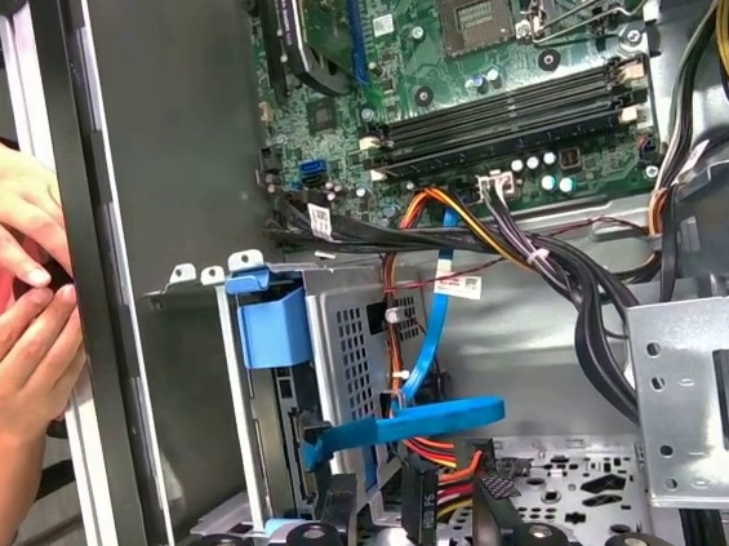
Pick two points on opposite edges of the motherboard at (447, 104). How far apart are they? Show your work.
Physical span ~ 24.7 cm
Opposite edges: (259, 104), (650, 104)
Apparent span = 650 - 259 = 391 px
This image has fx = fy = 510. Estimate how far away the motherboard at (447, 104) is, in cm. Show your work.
Distance from the camera = focal length * physical span / apparent span = 510 * 24.7 / 391 = 32.2 cm
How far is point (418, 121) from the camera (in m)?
0.31
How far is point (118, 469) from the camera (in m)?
0.22
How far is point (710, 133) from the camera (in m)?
0.27
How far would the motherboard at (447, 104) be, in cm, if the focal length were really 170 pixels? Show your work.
Distance from the camera = focal length * physical span / apparent span = 170 * 24.7 / 391 = 10.7 cm
